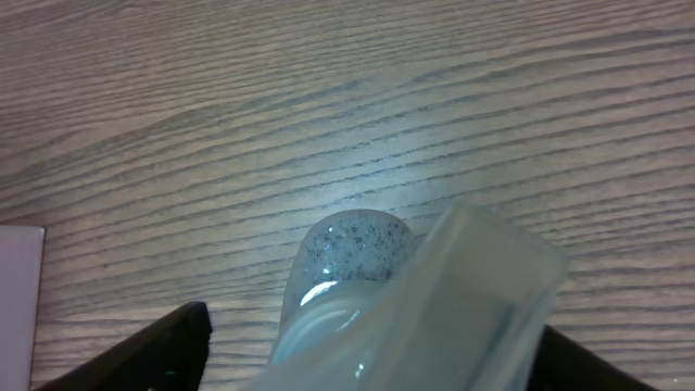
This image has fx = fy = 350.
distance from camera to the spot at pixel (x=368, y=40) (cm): 21
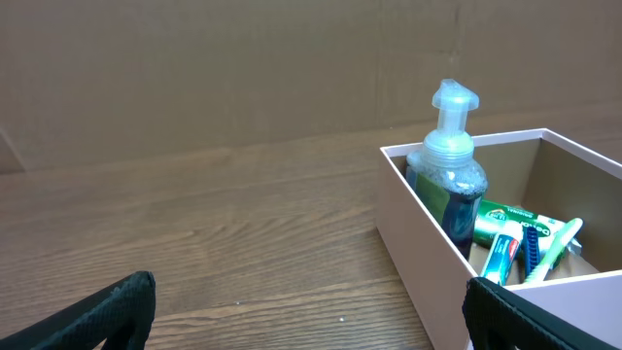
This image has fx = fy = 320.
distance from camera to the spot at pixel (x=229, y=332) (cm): 27
